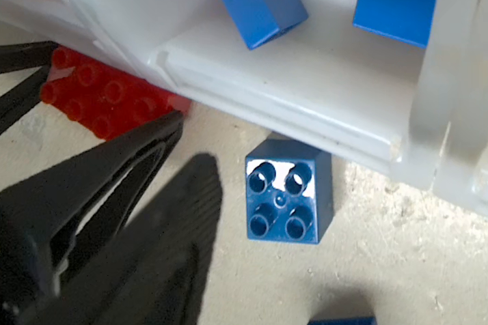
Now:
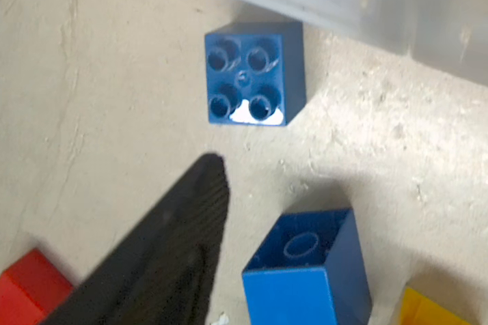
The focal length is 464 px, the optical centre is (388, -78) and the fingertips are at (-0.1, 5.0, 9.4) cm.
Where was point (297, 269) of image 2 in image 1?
out of view
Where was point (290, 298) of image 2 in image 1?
out of view
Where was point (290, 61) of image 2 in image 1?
[321, 184]
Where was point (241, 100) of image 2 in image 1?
[278, 218]
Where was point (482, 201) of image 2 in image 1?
out of view
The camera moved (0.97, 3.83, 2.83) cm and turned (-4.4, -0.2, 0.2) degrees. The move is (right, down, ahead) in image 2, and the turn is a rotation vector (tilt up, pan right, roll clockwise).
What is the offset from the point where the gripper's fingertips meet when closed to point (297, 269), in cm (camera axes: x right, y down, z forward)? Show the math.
Match in image 1: out of view, so can't triangulate
Depth by eye ≈ 15.6 cm
Right of the camera ≈ -3.1 cm
Down from the camera ≈ 11.0 cm
From the fingertips = (right, down, depth) - fingertips = (-3.1, 11.0, 15.6) - (-0.1, 5.0, 9.4) = (-3.0, 6.0, 6.2) cm
Between the fingers? no
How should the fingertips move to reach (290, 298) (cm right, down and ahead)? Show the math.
Match in image 1: out of view, so can't triangulate
Depth by eye ≈ 15.6 cm
Right of the camera ≈ -3.3 cm
Down from the camera ≈ 11.9 cm
From the fingertips = (right, down, depth) - fingertips = (-3.3, 11.9, 15.6) - (-0.1, 5.0, 9.4) = (-3.2, 6.9, 6.2) cm
Between the fingers? no
